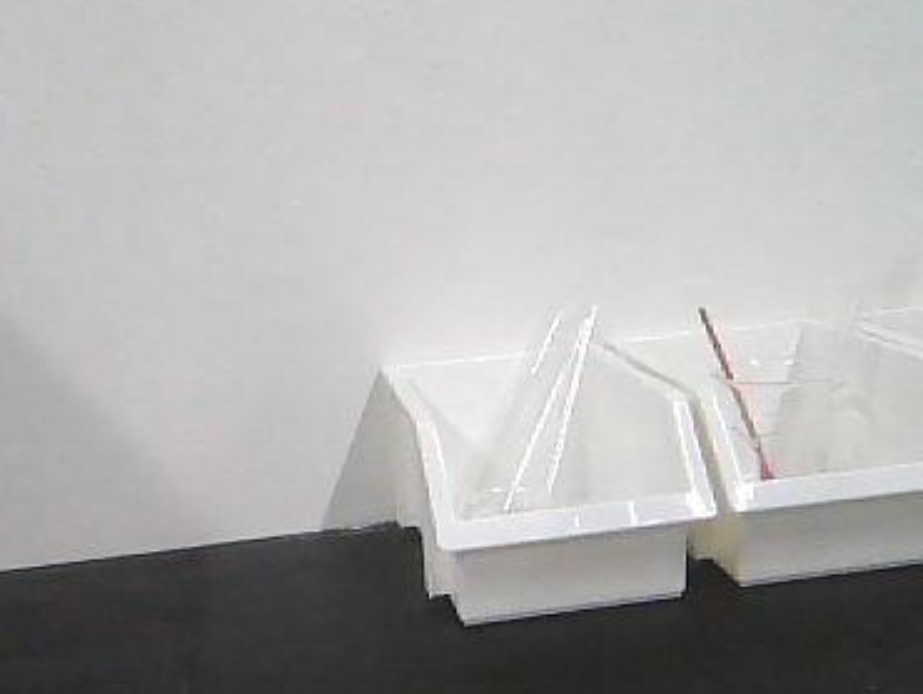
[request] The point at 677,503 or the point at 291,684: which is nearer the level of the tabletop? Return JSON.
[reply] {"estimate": "point at 291,684"}
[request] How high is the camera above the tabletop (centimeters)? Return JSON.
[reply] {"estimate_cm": 27}
